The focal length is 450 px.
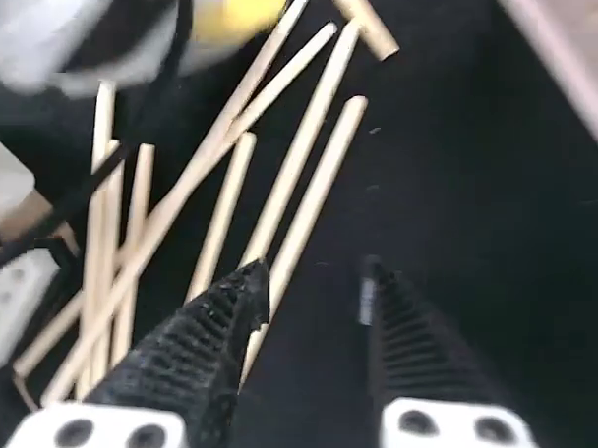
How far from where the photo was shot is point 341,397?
195mm

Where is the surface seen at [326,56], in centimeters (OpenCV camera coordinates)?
(1.1, -6.8, 18.1)

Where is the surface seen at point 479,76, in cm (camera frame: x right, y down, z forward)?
(7.3, -6.0, 18.2)

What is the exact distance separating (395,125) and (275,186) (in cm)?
5.6

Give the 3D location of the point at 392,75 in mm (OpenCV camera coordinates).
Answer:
(38, -61, 182)

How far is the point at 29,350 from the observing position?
0.188m

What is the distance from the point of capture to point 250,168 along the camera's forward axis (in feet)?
0.605

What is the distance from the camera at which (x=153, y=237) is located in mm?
182

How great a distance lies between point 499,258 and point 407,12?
10.9 cm

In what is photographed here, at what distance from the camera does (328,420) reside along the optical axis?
19.6 cm

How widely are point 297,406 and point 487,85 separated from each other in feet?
0.512

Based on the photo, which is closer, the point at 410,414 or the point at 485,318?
the point at 410,414

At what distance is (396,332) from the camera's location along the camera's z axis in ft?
0.332

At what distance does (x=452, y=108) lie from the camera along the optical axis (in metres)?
0.183

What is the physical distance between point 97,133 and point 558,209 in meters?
0.192

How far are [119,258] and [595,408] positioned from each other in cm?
21.6

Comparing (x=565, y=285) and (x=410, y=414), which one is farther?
(x=565, y=285)

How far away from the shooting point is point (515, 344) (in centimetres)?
19.5

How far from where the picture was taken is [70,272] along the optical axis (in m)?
0.187

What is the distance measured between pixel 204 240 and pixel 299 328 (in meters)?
0.055
